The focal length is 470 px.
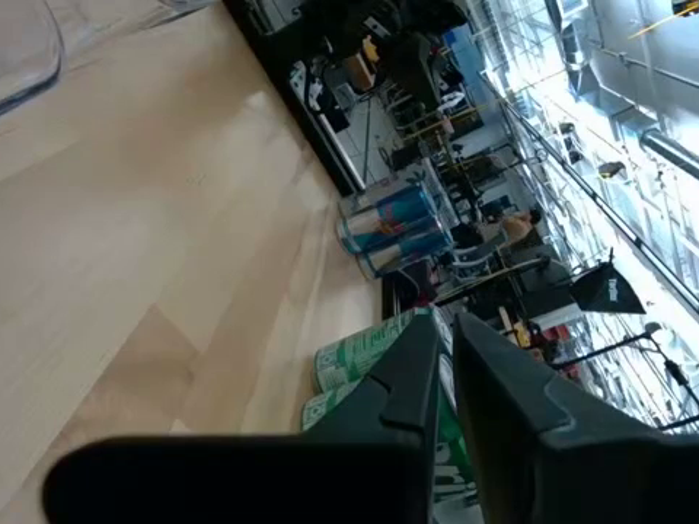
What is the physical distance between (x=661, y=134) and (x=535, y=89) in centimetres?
120.1

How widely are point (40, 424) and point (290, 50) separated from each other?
590mm

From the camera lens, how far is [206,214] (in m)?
0.380

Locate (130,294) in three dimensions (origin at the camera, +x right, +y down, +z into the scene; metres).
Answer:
(-0.120, 0.018, 0.274)

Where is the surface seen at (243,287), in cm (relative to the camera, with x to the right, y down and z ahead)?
(-8.2, 2.0, 38.5)

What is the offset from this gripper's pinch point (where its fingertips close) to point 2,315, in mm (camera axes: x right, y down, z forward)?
(-162, 3, 100)

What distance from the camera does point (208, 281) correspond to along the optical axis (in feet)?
1.134

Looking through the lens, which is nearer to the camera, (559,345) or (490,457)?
(490,457)

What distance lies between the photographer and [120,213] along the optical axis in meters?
0.295

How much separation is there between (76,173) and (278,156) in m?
0.321

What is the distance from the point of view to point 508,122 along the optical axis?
4447 millimetres

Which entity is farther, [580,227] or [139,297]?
[580,227]

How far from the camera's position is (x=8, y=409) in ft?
0.636

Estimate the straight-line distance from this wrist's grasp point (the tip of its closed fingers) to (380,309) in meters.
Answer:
0.587

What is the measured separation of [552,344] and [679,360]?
3.622 feet

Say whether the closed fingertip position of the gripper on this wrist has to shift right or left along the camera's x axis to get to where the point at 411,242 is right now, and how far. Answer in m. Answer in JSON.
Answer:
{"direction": "right", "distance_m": 0.067}

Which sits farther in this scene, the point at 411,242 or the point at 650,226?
the point at 650,226

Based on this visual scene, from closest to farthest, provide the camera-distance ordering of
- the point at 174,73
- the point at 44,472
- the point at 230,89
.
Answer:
the point at 44,472, the point at 174,73, the point at 230,89

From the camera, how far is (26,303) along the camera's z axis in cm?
21.9

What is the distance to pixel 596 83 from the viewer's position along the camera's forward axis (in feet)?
13.964

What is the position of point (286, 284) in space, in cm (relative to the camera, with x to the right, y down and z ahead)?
(-5.8, 2.1, 45.3)

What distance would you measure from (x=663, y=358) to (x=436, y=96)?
3.960m

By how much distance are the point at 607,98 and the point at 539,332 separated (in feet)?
7.752

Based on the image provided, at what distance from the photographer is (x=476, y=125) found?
4474 millimetres

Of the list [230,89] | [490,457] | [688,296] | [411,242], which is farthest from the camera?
[688,296]

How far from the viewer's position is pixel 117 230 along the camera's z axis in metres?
0.286

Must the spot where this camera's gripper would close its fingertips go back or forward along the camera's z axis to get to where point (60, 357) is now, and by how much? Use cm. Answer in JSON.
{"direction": "forward", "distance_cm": 11.4}
